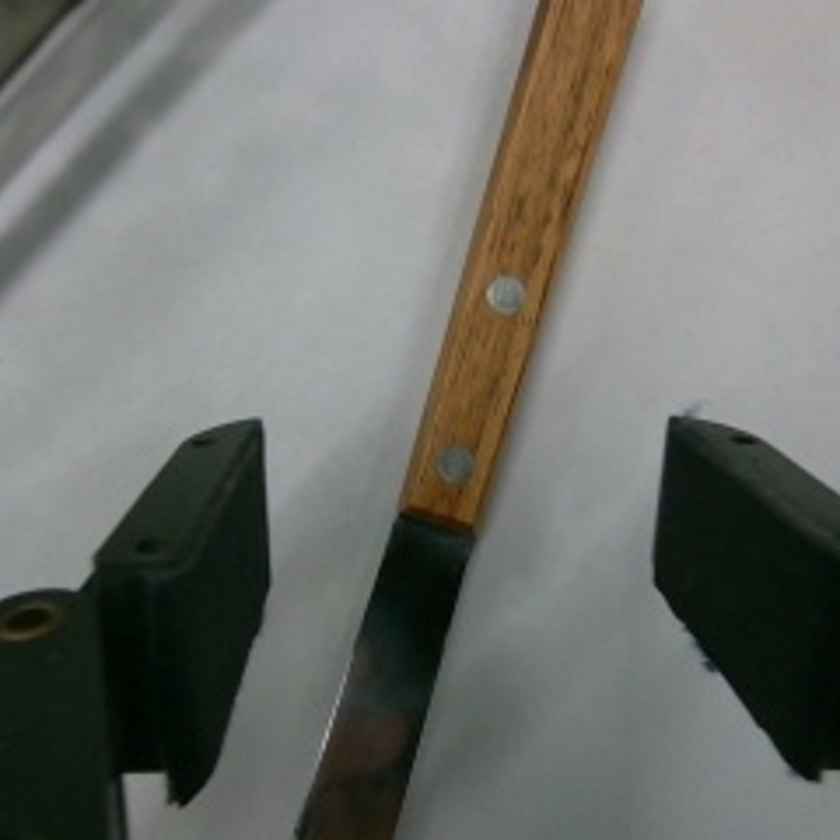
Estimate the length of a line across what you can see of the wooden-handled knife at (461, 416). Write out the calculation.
True size ≈ 1.3 cm
Opposite edges: (430, 407), (507, 430)
Size in pixels = √((507 - 430)² + (430 - 407)²) = 80 px
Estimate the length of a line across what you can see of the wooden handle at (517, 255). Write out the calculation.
True size ≈ 1.3 cm
Opposite edges: (475, 242), (555, 268)
Size in pixels = √((555 - 475)² + (268 - 242)²) = 84 px
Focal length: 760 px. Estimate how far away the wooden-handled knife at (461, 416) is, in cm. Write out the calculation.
Distance from the camera = focal length · true size / size in pixels = 760 · 1.3 / 80 = 12.3 cm
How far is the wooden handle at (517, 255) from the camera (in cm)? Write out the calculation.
Distance from the camera = focal length · true size / size in pixels = 760 · 1.3 / 84 = 11.8 cm
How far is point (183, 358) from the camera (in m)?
0.13
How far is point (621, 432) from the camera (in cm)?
12.6
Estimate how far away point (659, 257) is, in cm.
12.9
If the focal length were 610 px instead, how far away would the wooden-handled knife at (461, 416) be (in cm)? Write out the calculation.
Distance from the camera = focal length · true size / size in pixels = 610 · 1.3 / 80 = 9.9 cm
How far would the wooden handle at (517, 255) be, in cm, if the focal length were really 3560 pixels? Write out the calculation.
Distance from the camera = focal length · true size / size in pixels = 3560 · 1.3 / 84 = 55.1 cm
